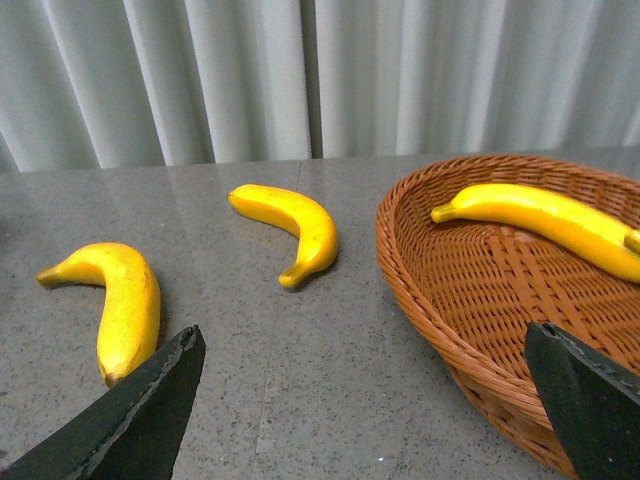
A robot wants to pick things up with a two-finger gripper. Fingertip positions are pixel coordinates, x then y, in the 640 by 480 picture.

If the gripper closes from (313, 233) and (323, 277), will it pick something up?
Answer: No

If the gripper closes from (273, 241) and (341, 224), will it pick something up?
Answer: Yes

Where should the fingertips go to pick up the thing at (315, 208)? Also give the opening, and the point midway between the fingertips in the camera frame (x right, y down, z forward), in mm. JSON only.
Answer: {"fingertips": [[271, 239], [338, 223]], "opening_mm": 75, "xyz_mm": [-16, -15, 423]}

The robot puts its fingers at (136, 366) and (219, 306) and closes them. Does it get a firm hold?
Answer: No

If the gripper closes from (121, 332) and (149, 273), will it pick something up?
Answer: No

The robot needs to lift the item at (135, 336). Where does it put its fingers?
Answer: [[99, 313], [168, 279]]

